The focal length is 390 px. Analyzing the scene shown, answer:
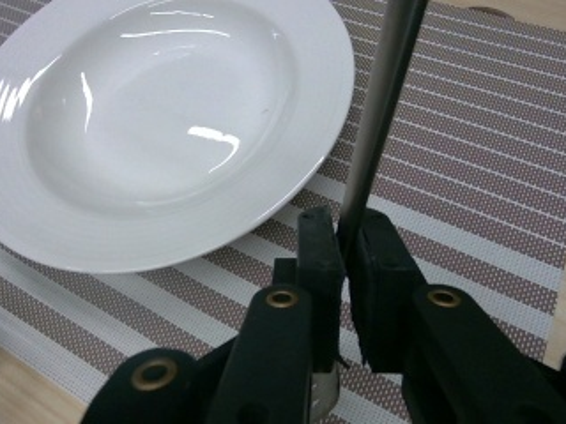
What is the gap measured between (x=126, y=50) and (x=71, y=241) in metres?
0.139

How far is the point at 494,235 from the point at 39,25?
0.288 m

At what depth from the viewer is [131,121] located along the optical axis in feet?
0.768

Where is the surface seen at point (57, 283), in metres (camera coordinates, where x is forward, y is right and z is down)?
(0.206, -0.117, 0.037)

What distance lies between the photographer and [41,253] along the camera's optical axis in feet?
0.570

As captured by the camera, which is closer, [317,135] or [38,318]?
[317,135]

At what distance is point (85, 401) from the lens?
179mm

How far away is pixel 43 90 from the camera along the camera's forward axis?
0.232 metres

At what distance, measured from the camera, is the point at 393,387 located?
0.160 meters

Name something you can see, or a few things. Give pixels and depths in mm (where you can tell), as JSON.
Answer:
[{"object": "knife", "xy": [379, 106]}, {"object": "plate", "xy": [151, 124], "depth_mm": 231}]

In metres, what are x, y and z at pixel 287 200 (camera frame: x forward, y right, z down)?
(0.165, 0.002, -0.005)

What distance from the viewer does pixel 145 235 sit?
0.575 feet

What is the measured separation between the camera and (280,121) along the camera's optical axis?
8.00 inches

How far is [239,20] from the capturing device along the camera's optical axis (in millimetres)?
236

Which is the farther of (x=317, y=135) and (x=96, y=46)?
(x=96, y=46)

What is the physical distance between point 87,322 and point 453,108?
0.738 ft

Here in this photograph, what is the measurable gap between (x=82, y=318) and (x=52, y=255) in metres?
0.041
